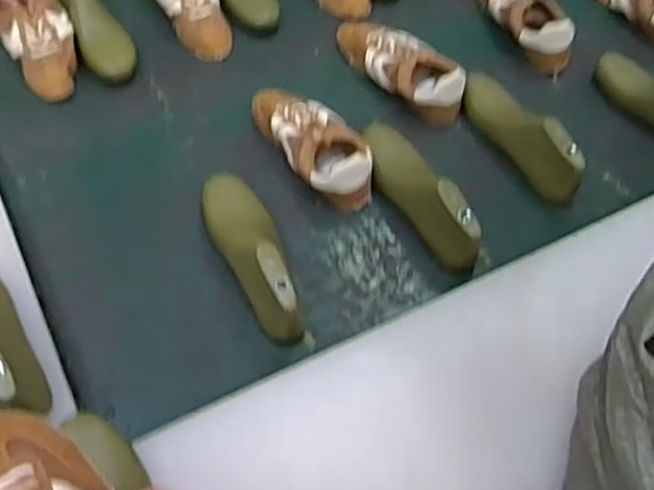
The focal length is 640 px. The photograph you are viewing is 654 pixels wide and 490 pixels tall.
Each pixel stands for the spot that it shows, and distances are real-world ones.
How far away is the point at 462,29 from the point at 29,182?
2.522 feet

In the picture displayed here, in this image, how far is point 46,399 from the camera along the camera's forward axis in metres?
0.65

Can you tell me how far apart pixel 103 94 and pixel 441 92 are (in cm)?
51.4

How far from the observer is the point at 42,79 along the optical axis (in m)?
0.94

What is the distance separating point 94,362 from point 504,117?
0.66 m

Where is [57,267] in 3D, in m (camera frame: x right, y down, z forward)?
(-0.342, 0.029, 0.798)

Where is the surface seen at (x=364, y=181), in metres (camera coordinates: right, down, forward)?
(0.051, -0.086, 0.881)

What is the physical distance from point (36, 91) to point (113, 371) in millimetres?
474

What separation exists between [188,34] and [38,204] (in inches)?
14.75

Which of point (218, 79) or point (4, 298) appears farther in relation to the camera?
point (218, 79)

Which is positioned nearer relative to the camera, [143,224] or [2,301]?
[2,301]

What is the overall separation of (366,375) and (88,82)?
0.64m

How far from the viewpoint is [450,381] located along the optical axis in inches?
28.21

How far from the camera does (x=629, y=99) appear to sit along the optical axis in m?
1.06

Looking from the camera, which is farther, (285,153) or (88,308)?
(285,153)

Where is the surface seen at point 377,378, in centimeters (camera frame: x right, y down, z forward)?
(5.6, 14.7, 70.9)

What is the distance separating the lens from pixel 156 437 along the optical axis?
26.48 inches

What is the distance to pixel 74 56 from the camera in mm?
962

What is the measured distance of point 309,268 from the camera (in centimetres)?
82.6

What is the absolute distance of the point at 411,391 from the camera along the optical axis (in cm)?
70.9

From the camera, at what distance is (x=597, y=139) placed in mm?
1082

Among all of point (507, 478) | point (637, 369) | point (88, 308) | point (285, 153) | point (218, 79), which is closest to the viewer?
point (637, 369)

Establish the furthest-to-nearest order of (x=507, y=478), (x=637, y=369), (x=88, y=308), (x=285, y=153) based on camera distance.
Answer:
(x=285, y=153), (x=88, y=308), (x=507, y=478), (x=637, y=369)
